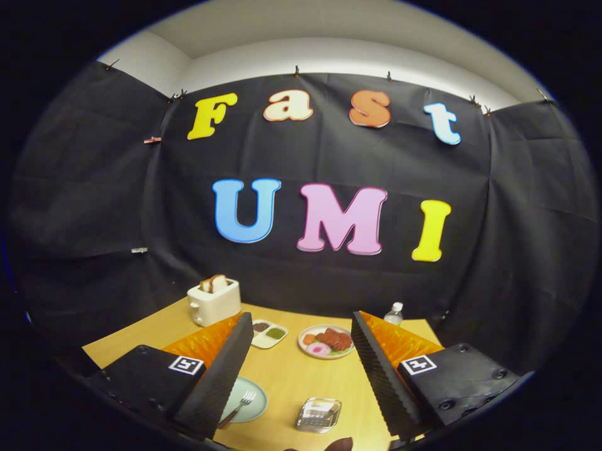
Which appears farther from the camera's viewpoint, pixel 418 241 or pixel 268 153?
pixel 268 153

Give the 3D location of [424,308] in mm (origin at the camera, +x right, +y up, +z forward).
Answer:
(583, -444, 766)

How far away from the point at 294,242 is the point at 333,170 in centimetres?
37.5

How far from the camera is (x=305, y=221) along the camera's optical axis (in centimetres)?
83.0

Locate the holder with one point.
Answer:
(318, 414)

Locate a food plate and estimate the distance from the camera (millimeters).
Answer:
[327,342], 567 millimeters

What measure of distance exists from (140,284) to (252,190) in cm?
93.6

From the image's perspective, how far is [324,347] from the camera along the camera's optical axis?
0.55 m

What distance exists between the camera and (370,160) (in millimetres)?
768

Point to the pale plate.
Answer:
(256, 406)

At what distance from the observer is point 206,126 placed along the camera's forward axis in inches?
34.56

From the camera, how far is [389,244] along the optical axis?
77.8 cm

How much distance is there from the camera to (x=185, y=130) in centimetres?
89.8

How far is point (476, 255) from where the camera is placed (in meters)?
0.69

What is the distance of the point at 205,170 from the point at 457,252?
1.26 metres

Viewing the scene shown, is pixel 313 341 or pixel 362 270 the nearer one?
pixel 313 341

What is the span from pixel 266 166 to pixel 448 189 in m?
0.80

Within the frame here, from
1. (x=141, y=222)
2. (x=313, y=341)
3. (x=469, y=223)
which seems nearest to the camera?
(x=313, y=341)

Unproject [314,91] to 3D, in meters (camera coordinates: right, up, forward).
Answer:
(0.057, 0.732, 0.777)

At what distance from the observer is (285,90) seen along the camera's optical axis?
0.80 m
